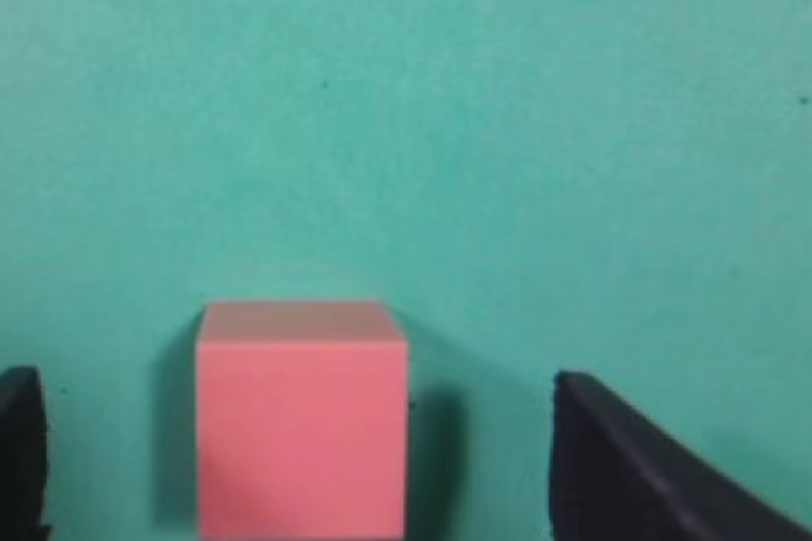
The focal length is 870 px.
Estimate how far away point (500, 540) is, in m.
0.178
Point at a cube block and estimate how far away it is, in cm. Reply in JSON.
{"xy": [298, 420], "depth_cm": 14.1}
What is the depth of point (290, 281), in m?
0.173
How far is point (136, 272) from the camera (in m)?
0.172
